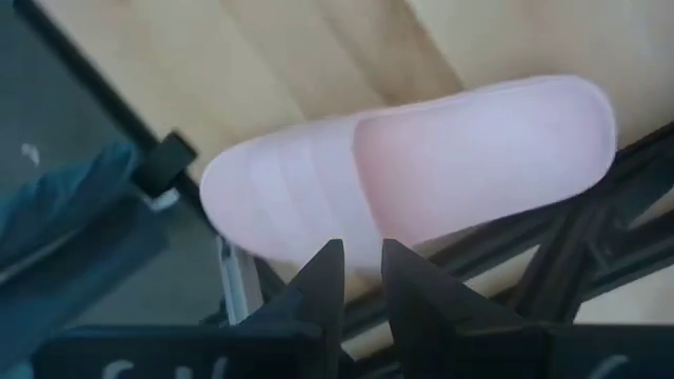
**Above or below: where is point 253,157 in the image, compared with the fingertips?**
Above.

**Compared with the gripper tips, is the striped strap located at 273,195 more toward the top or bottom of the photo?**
Top.

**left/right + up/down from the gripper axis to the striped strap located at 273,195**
1.9 inches to the left / 0.8 inches down.

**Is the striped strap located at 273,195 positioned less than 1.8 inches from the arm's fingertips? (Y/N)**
N.

